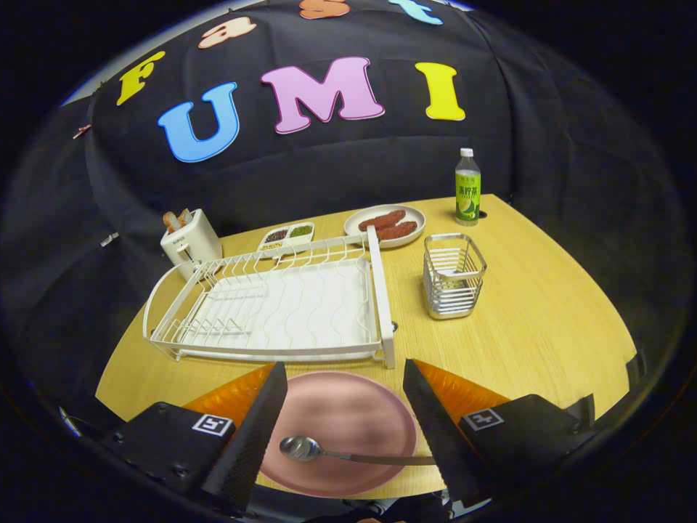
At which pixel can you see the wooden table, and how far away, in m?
[543, 327], 0.246 m

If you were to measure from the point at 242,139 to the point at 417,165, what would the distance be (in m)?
0.576

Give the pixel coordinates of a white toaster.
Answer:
(189, 240)

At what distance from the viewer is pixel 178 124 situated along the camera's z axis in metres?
0.503

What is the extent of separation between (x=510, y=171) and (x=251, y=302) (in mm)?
1038

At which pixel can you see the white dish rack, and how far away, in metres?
[282,305], 0.418 metres

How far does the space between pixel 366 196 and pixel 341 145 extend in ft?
0.694

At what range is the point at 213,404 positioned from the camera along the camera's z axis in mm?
79

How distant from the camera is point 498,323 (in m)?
0.284

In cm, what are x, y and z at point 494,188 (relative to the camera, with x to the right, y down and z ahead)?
(57.8, -34.0, 77.7)

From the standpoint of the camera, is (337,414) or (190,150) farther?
(190,150)

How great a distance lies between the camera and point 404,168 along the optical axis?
711mm

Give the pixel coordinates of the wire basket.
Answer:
(453,276)

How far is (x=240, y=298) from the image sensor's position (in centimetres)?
45.6

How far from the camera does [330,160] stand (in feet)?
2.235

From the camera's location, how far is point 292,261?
0.529m

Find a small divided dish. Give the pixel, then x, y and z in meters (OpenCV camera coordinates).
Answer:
(287,234), at (-0.166, -0.085, 0.636)

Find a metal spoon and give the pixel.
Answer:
(314,450)

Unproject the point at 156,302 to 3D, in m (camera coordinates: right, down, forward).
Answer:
(-0.563, 0.130, 0.518)

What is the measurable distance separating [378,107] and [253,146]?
41.1 cm

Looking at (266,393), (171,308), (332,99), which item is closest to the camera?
(266,393)

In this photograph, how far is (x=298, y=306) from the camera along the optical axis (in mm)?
407

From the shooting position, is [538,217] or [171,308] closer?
[171,308]
